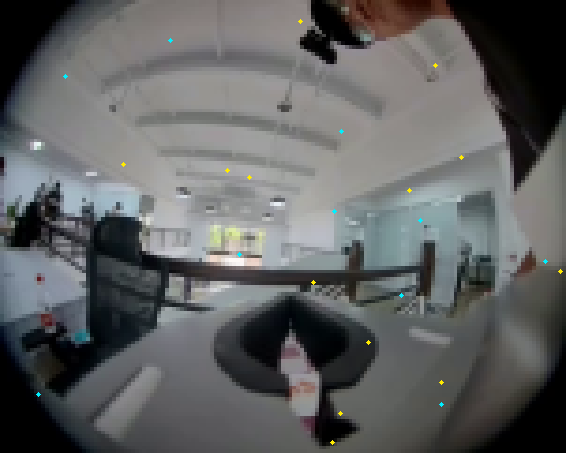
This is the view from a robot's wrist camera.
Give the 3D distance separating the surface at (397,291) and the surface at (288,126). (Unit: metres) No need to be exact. 3.5 m
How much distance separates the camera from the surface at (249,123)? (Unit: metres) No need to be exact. 2.6 m
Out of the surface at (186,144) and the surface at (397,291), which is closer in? the surface at (397,291)
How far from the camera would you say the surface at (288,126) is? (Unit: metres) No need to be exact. 2.7 m
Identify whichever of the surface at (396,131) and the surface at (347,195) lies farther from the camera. the surface at (347,195)
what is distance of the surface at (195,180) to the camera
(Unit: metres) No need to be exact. 5.1 m
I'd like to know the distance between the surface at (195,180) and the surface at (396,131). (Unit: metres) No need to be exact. 6.9 m
